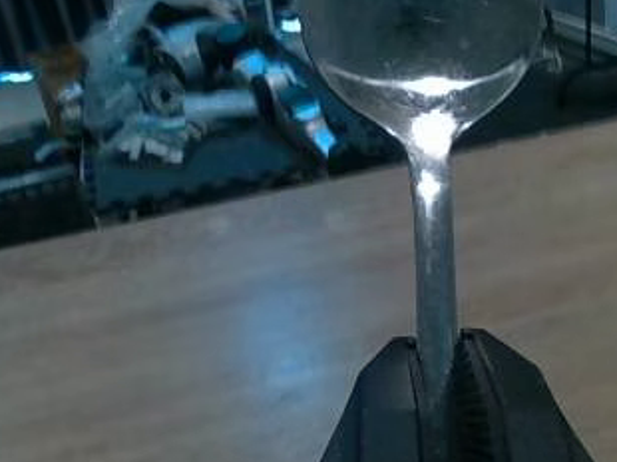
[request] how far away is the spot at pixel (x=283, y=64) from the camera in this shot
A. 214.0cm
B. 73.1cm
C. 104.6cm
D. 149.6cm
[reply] D. 149.6cm
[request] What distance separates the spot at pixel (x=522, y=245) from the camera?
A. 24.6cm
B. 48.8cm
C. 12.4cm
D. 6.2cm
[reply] B. 48.8cm
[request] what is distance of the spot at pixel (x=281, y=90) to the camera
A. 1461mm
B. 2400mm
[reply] A. 1461mm
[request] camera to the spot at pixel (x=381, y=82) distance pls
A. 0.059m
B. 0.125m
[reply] B. 0.125m
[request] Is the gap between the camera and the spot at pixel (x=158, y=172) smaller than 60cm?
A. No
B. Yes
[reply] A. No
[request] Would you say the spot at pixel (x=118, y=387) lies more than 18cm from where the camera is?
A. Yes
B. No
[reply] A. Yes
